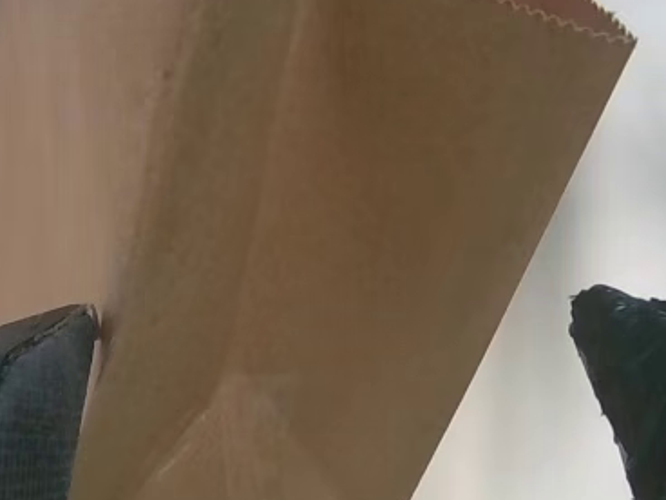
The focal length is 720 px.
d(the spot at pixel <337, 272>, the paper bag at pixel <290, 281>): 1 centimetre
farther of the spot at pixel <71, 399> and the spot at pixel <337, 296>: the spot at pixel <337, 296>
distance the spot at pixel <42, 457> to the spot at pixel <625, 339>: 7 centimetres
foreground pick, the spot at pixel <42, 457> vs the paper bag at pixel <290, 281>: the spot at pixel <42, 457>
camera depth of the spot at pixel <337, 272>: 12 centimetres
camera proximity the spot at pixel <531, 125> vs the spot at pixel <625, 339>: the spot at pixel <625, 339>
